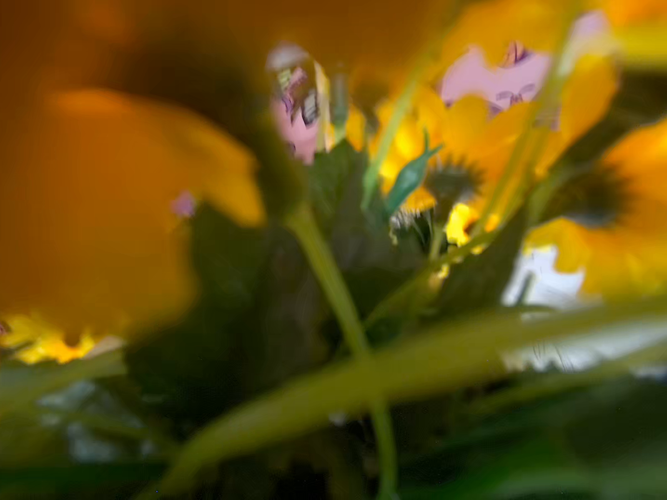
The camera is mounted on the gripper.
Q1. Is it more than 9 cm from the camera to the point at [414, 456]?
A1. no

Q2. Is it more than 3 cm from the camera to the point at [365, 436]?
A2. yes

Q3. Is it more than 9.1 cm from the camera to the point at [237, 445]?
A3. no

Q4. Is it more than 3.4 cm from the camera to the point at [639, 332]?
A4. yes

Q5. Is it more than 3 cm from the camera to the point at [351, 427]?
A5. yes

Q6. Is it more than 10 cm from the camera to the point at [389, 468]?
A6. no

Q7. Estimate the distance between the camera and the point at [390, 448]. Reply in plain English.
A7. The point at [390, 448] appears at a camera distance of 6.4 cm.

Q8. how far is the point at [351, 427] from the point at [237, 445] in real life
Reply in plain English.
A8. The straight-line distance between the point at [237, 445] and the point at [351, 427] is 2.5 cm.

